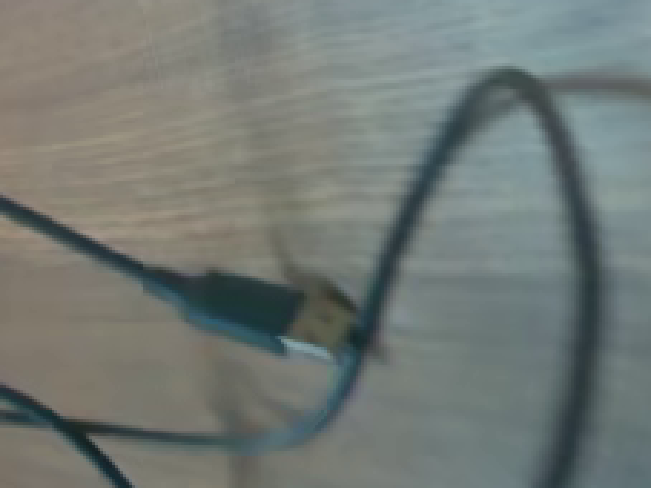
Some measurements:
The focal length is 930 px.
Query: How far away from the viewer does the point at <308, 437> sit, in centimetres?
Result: Approximately 23.0 centimeters.
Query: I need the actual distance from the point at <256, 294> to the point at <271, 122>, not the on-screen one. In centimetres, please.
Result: I'd say 4.2 centimeters.
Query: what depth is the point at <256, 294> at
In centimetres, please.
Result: Looks like 23.5 centimeters.
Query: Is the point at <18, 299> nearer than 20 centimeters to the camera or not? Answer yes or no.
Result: no
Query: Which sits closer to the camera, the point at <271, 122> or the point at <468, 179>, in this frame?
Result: It's the point at <468, 179>.
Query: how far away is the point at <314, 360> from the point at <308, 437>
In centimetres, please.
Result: approx 2.0 centimeters
